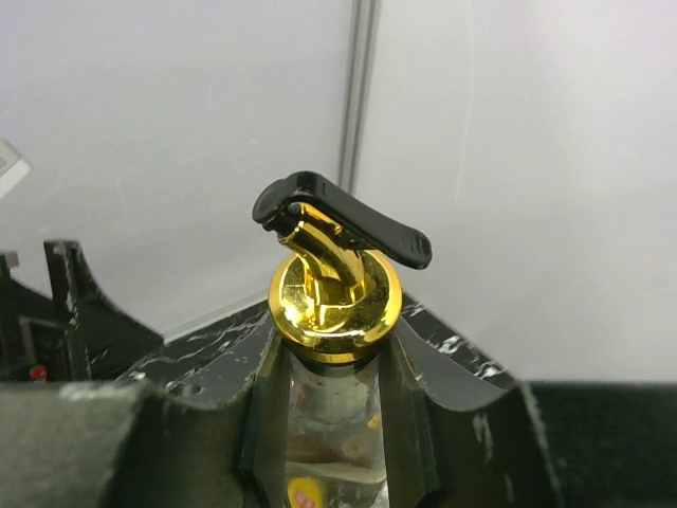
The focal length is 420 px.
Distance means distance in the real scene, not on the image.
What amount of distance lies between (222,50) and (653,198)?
53.9cm

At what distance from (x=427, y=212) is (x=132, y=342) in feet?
1.683

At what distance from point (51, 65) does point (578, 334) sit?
0.712 m

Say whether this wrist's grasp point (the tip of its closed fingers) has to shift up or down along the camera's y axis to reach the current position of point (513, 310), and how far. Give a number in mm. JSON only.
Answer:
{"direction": "down", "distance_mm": 60}

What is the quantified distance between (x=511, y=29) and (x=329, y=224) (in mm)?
522

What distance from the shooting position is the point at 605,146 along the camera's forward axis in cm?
45.5

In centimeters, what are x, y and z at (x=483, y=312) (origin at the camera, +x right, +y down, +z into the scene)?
(23.1, 8.8, 67.6)

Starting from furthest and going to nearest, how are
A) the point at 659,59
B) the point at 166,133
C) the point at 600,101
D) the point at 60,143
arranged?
the point at 166,133 > the point at 60,143 > the point at 600,101 > the point at 659,59

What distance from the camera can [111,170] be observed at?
20.78 inches

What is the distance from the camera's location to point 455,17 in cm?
53.5

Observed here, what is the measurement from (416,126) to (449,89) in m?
0.082

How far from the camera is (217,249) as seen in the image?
0.704 metres

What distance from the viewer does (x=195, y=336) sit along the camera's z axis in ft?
2.206

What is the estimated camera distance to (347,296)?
0.326 ft

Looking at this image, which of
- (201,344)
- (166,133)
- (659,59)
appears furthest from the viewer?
(201,344)

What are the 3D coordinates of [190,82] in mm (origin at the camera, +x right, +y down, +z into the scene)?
(-196, -228, 531)

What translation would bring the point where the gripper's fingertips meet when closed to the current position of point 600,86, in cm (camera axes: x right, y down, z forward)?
(27.7, -20.4, 28.9)

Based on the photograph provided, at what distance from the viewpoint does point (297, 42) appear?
595 millimetres

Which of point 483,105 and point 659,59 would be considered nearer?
point 659,59

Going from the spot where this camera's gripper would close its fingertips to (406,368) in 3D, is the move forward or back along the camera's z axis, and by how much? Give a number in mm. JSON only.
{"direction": "back", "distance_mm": 64}

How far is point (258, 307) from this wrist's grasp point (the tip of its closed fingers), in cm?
61.0

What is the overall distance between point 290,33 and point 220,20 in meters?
0.105

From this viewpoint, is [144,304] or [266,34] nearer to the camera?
[266,34]

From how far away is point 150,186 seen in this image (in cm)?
57.1

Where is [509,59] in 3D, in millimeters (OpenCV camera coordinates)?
(203, -243, 501)

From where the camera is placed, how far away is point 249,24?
1.766 ft

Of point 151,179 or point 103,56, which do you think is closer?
point 103,56
